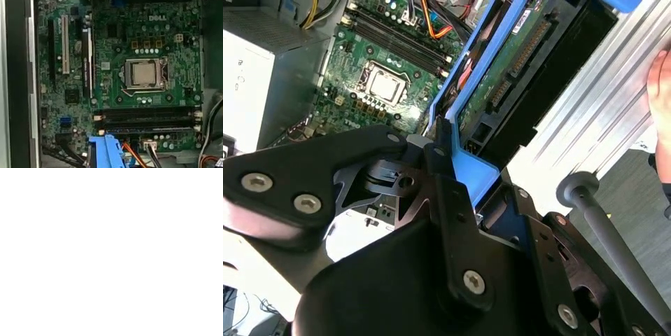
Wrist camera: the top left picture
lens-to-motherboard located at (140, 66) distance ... 44.3 cm
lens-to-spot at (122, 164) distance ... 18.3 cm
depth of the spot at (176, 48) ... 45.3 cm
